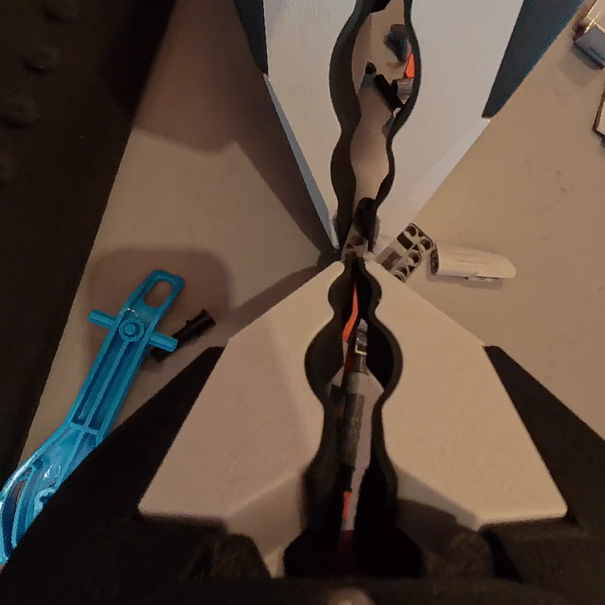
Of the surface at [604, 287] and the surface at [134, 195], the lower depth value goes to the surface at [134, 195].
A straight line from the surface at [419, 446] to the surface at [604, 287] would be 19 centimetres long.
From the camera's viewpoint, the farther of the surface at [542, 533] and the surface at [536, 375] is the surface at [536, 375].
From the viewpoint of this photo, the surface at [419, 446] is 7 centimetres away.
Compared with the surface at [516, 450], the surface at [467, 261] is farther from the lens by 12 centimetres.
The distance separating the surface at [467, 261] and the surface at [536, 375] is roughly 6 centimetres.
